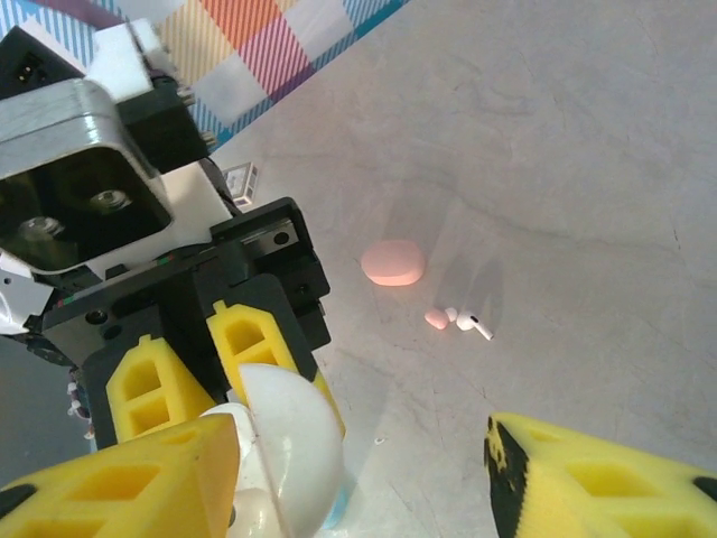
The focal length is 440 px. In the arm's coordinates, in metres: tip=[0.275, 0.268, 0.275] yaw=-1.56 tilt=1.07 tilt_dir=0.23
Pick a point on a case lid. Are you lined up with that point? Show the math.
Case lid: at (294, 443)
Going straight down, the gripper lands at: (502, 514)
Error right in the image ≈ -0.017 m
Error up in the image ≈ 0.000 m
Image right, in the arm's axes = (cos(yaw), sin(yaw)) = (cos(-1.56), sin(-1.56)) = (0.011, -1.000)
Image up, in the arm's axes = (-sin(yaw), cos(yaw)) = (1.000, 0.011)
Move = error right × image right + error up × image up = -0.017 × (0.011, -1.000) + 0.000 × (1.000, 0.011) = (0.000, 0.017) m
New position = tip + move = (0.275, 0.268) + (0.000, 0.017) = (0.275, 0.285) m
Length of the move = √(0.000² + 0.017²) = 0.017 m
Lined up (within 0.02 m)? 0.017 < 0.02, so yes
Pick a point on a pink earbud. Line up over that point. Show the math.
Pink earbud: at (435, 319)
Going straight down, the gripper lands at: (502, 514)
Error right in the image ≈ -0.027 m
Error up in the image ≈ 0.147 m
Image right, in the arm's axes = (cos(yaw), sin(yaw)) = (cos(-1.56), sin(-1.56)) = (0.011, -1.000)
Image up, in the arm's axes = (-sin(yaw), cos(yaw)) = (1.000, 0.011)
Move = error right × image right + error up × image up = -0.027 × (0.011, -1.000) + 0.147 × (1.000, 0.011) = (0.147, 0.029) m
New position = tip + move = (0.275, 0.268) + (0.147, 0.029) = (0.422, 0.297) m
Length of the move = √(0.147² + 0.029²) = 0.150 m
Already lined up (within 0.02 m)? 0.150 ≥ 0.02, so no
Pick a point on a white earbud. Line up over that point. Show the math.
White earbud: at (473, 324)
Going straight down, the gripper lands at: (502, 514)
Error right in the image ≈ 0.003 m
Error up in the image ≈ 0.137 m
Image right, in the arm's axes = (cos(yaw), sin(yaw)) = (cos(-1.56), sin(-1.56)) = (0.011, -1.000)
Image up, in the arm's axes = (-sin(yaw), cos(yaw)) = (1.000, 0.011)
Move = error right × image right + error up × image up = 0.003 × (0.011, -1.000) + 0.137 × (1.000, 0.011) = (0.137, -0.001) m
New position = tip + move = (0.275, 0.268) + (0.137, -0.001) = (0.412, 0.267) m
Length of the move = √(0.137² + (-0.001)²) = 0.137 m
Already lined up (within 0.02 m)? 0.137 ≥ 0.02, so no
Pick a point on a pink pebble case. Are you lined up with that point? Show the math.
Pink pebble case: at (393, 262)
Going straight down, the gripper lands at: (502, 514)
Error right in the image ≈ -0.057 m
Error up in the image ≈ 0.205 m
Image right, in the arm's axes = (cos(yaw), sin(yaw)) = (cos(-1.56), sin(-1.56)) = (0.011, -1.000)
Image up, in the arm's axes = (-sin(yaw), cos(yaw)) = (1.000, 0.011)
Move = error right × image right + error up × image up = -0.057 × (0.011, -1.000) + 0.205 × (1.000, 0.011) = (0.204, 0.059) m
New position = tip + move = (0.275, 0.268) + (0.204, 0.059) = (0.479, 0.327) m
Length of the move = √(0.204² + 0.059²) = 0.212 m
Lined up (within 0.02 m)? 0.212 ≥ 0.02, so no
